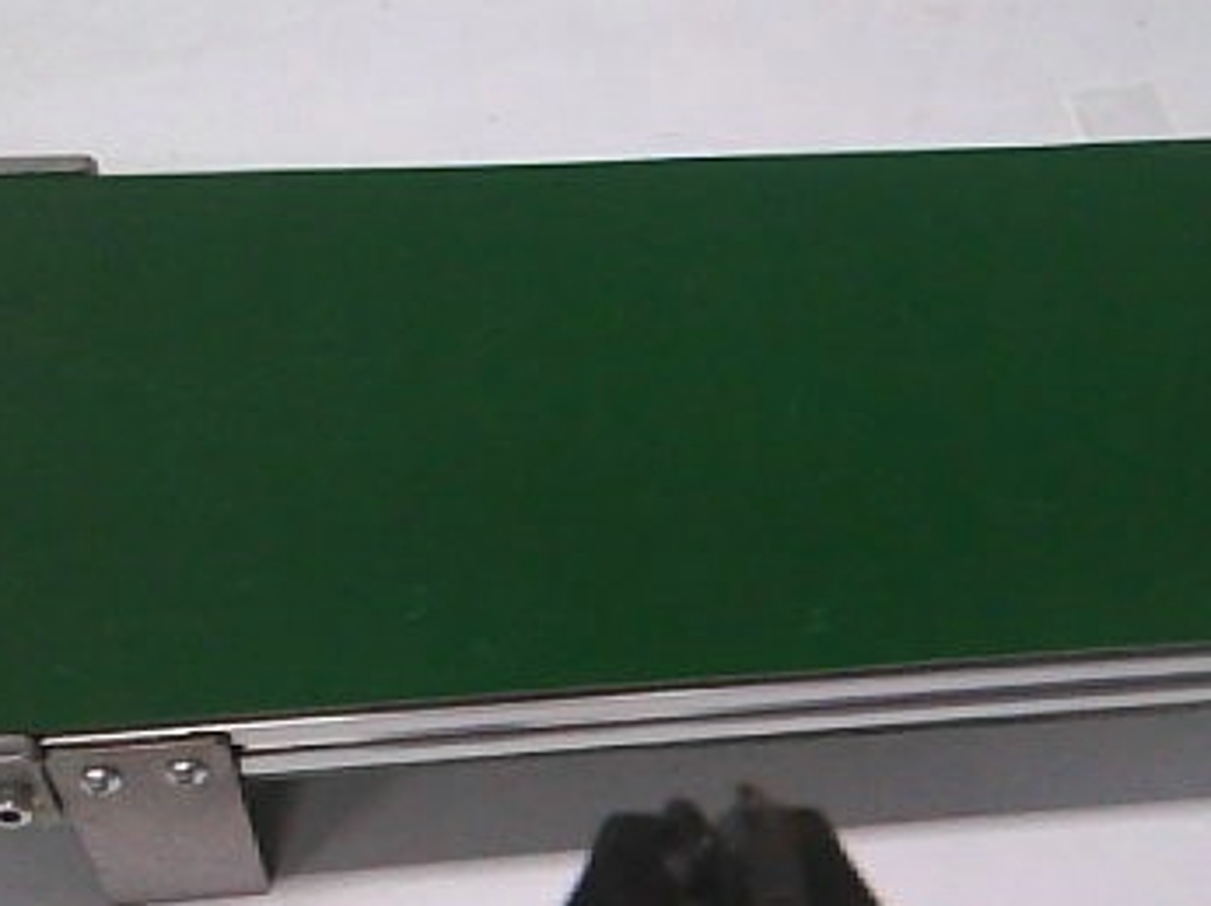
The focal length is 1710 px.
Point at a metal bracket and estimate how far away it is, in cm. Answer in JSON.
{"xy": [159, 809], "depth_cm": 33.7}
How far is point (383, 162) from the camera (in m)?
0.508
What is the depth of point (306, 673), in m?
0.331
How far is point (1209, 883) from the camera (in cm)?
39.7
